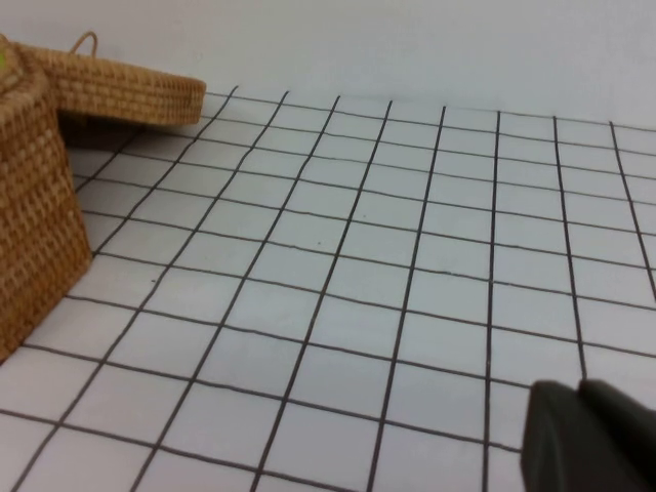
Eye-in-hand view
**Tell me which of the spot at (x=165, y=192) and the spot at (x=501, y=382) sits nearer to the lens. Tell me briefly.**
Looks like the spot at (x=501, y=382).

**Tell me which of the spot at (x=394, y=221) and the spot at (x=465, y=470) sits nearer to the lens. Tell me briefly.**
Looks like the spot at (x=465, y=470).

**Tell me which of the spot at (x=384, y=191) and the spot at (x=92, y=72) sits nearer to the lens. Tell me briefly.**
Looks like the spot at (x=92, y=72).

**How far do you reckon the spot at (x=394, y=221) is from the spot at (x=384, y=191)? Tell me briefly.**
Around 3.8cm.

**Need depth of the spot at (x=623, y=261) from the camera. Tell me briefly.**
Somewhere near 42.2cm.

